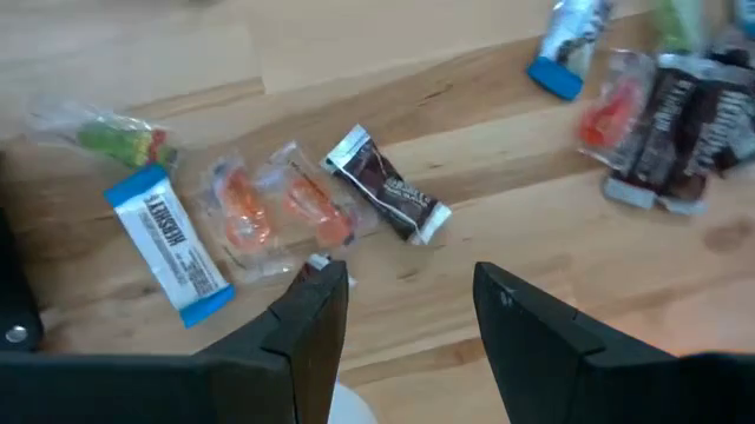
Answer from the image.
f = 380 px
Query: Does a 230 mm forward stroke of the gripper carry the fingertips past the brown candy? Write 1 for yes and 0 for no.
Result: 1
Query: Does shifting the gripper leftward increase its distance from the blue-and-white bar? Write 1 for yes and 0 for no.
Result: 0
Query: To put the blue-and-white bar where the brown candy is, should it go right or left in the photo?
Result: Right
